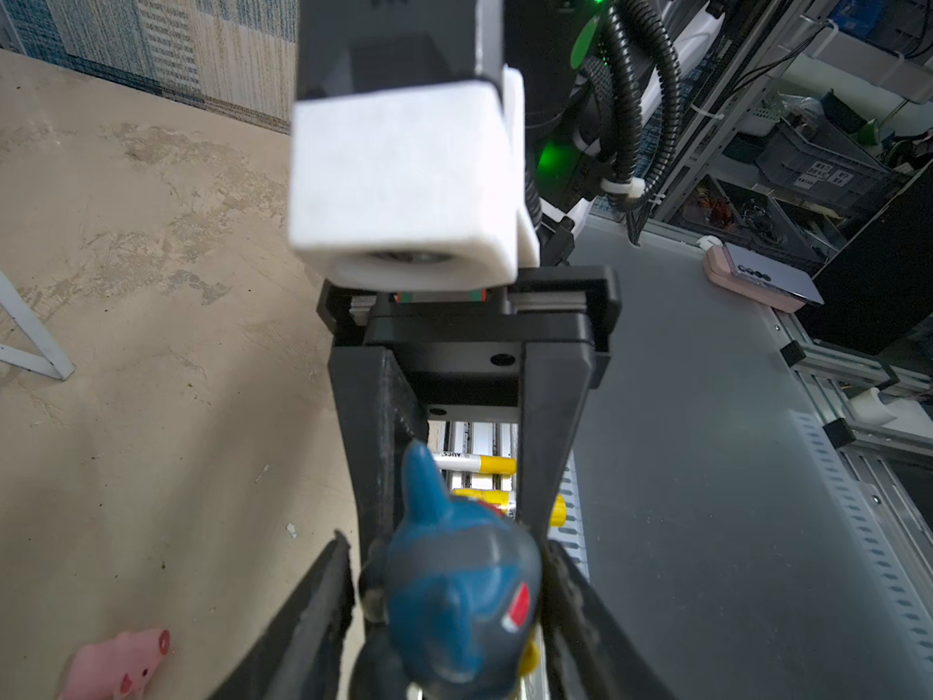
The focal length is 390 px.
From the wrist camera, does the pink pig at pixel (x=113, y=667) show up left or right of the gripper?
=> Left
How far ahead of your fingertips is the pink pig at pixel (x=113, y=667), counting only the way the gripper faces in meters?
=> 0.058 m
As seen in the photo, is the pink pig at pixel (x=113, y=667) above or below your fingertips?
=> Below
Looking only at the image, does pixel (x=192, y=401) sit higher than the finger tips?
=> Yes
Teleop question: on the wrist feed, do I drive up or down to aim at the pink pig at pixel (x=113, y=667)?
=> Down
